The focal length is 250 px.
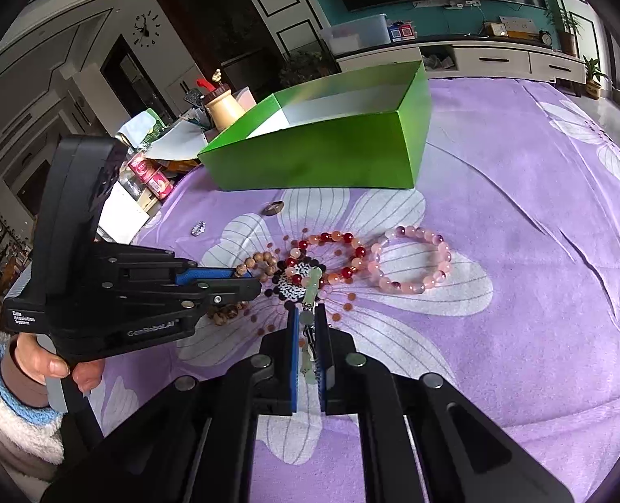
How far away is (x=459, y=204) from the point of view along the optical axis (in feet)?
0.559

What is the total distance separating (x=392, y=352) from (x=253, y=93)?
11.662 feet

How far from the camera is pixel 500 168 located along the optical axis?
0.172 metres

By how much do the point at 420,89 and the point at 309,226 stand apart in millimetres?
194

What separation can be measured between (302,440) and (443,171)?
0.240 metres

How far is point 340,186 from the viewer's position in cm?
24.1

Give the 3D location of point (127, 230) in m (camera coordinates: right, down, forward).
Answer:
(-0.399, -0.046, 0.438)

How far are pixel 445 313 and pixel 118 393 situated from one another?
321 mm

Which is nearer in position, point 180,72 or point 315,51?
point 315,51

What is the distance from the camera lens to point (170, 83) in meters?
2.117

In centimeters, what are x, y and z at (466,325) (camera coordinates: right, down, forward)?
(8.9, 4.2, 11.6)

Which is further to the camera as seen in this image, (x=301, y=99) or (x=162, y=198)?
(x=162, y=198)

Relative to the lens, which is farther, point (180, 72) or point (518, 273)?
point (180, 72)

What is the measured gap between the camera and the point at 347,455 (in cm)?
9.8

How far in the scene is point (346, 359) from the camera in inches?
2.90

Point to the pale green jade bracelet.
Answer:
(311, 292)

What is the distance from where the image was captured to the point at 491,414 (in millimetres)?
79

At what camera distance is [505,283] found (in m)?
0.118
